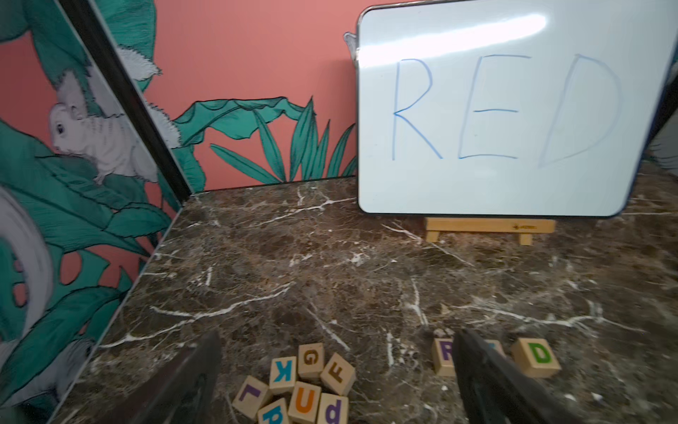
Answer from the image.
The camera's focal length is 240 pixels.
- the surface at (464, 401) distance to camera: 0.09 m
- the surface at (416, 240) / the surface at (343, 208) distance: 0.17 m
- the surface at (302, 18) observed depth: 0.45 m
